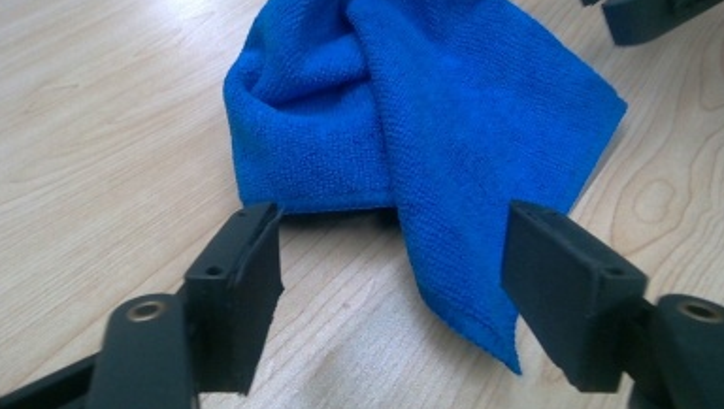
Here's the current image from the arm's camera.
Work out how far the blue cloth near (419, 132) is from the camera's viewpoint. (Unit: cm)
Approximately 14.4 cm.
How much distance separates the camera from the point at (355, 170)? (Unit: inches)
Approximately 5.8 in.
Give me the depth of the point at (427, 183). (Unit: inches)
Approximately 5.5 in.
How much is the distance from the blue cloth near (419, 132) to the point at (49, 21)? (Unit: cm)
Approximately 30.4 cm.
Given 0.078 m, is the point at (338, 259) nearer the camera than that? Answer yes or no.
No.
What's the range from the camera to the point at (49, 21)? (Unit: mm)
Approximately 287 mm.
